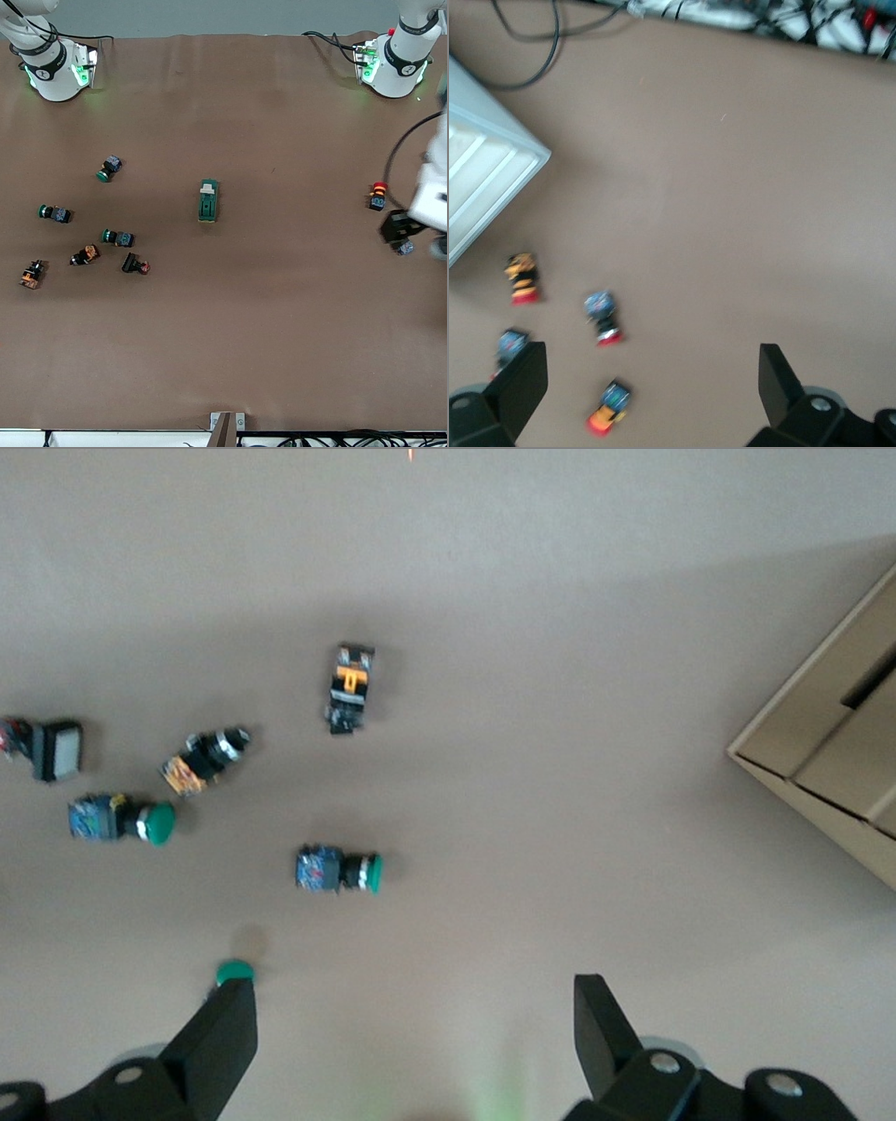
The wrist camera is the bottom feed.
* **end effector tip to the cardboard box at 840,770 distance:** 39.2 cm
